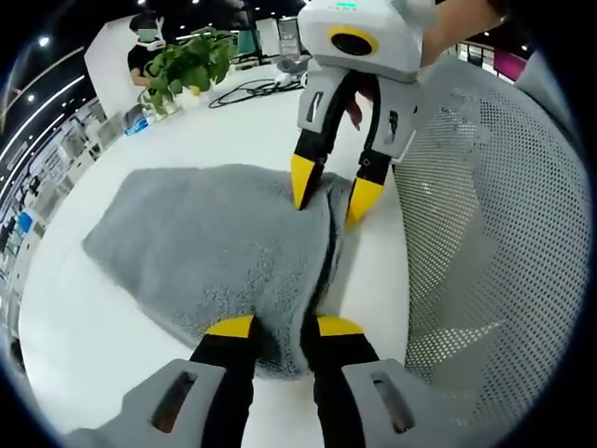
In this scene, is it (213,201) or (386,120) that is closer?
(386,120)

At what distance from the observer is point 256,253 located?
0.486 feet

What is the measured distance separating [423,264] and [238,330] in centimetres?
14.1

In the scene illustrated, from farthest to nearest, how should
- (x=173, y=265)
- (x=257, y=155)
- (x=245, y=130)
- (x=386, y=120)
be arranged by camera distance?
(x=245, y=130)
(x=257, y=155)
(x=173, y=265)
(x=386, y=120)

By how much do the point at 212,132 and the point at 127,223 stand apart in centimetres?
26.0

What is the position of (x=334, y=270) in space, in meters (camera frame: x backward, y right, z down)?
(-0.145, 0.031, 0.032)

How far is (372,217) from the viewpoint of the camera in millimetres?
175

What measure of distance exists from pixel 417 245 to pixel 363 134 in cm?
20.6

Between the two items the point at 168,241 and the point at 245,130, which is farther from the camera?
the point at 245,130

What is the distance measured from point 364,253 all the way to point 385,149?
8.4 centimetres

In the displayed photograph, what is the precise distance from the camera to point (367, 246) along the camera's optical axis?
6.20 inches

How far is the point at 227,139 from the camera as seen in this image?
0.313 meters

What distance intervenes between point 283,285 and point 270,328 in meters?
0.031

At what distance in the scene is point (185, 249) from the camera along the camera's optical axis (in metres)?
0.154

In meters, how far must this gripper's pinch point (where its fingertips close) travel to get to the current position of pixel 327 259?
0.043

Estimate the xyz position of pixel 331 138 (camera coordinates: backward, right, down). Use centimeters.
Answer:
(-15.2, 3.3, -7.4)

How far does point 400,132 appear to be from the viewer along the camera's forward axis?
0.115 m

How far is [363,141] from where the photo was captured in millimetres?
261

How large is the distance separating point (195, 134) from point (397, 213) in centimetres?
41.2

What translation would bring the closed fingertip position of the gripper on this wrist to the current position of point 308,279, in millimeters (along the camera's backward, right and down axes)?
(-6, 13, -16)

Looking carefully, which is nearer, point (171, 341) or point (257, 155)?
point (171, 341)

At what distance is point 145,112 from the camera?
534mm

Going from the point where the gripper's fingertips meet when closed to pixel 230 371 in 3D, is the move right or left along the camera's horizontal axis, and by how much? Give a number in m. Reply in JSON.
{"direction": "left", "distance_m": 0.020}

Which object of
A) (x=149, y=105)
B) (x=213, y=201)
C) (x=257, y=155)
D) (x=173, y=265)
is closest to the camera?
(x=173, y=265)

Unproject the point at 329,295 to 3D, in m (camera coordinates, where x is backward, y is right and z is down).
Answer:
(-0.137, 0.027, 0.049)

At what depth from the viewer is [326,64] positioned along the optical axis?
114 mm

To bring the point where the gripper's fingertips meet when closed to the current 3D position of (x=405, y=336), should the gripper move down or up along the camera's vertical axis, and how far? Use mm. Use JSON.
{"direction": "down", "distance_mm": 27}
